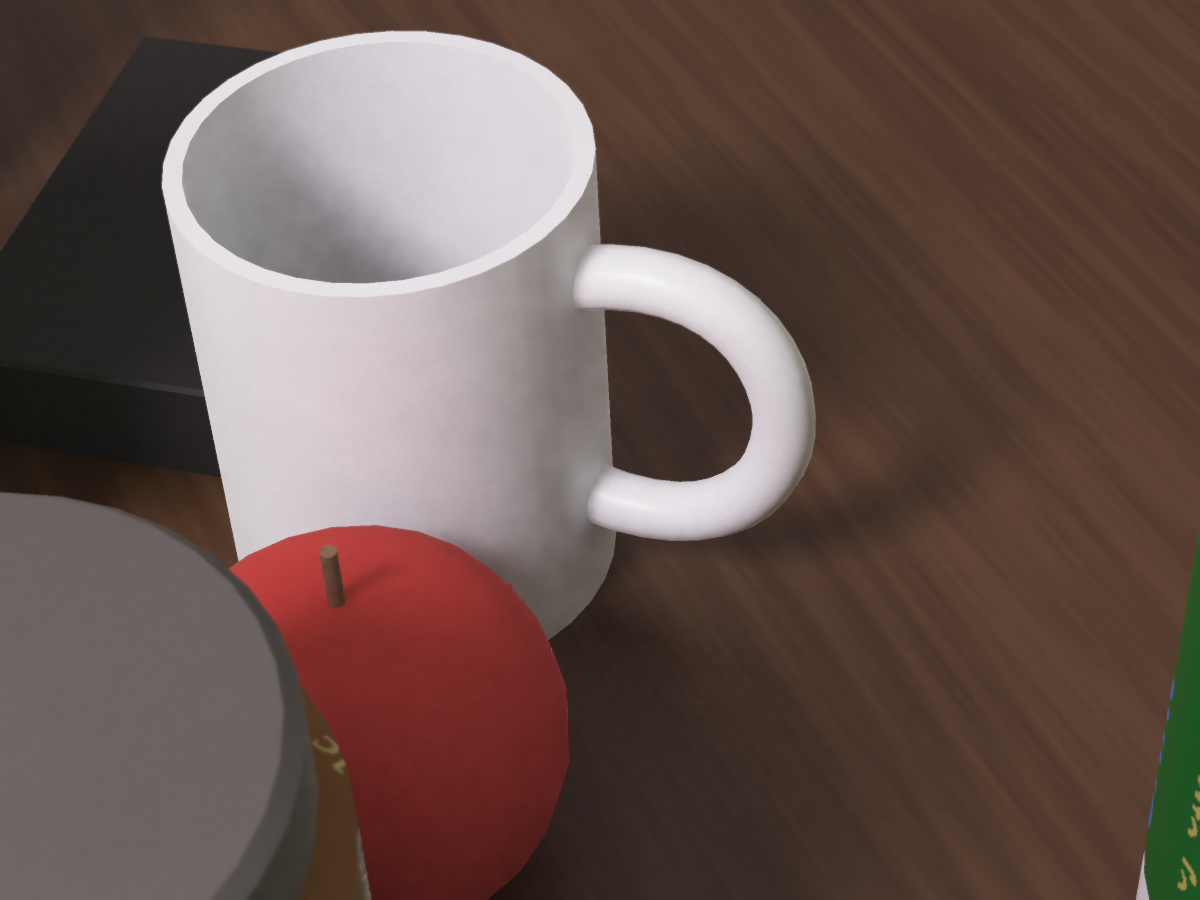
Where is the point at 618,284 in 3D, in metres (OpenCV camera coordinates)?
(0.003, -0.025, 0.384)

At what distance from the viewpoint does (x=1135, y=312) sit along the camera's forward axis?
48.1 centimetres

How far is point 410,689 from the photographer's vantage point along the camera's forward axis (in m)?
0.350

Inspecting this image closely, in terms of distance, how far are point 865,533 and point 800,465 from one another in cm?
4.8

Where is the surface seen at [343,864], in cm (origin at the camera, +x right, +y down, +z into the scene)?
(-2.7, 4.4, 27.1)

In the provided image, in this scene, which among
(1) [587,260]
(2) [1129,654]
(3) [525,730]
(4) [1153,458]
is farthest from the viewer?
(4) [1153,458]

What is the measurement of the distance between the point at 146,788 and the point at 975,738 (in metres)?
0.187

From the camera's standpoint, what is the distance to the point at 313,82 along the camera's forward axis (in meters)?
0.412

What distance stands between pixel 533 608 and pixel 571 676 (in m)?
0.013

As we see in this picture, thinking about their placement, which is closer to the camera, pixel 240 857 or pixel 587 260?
pixel 240 857

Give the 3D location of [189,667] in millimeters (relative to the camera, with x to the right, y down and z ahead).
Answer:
(-43, 23, 267)

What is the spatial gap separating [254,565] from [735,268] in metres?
0.157

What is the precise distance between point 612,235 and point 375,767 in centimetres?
18.2

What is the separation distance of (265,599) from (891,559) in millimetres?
125

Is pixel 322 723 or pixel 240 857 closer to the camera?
pixel 240 857

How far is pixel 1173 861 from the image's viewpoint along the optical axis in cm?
35.2

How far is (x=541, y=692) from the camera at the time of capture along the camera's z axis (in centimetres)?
36.5

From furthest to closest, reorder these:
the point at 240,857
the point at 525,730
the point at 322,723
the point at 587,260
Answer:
the point at 587,260 > the point at 525,730 > the point at 322,723 > the point at 240,857

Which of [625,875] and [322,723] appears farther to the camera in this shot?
[625,875]

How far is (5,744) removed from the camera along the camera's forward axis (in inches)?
10.25

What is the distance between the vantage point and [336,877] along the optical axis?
0.269 m

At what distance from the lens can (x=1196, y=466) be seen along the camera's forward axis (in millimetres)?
451

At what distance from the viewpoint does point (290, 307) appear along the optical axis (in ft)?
1.211
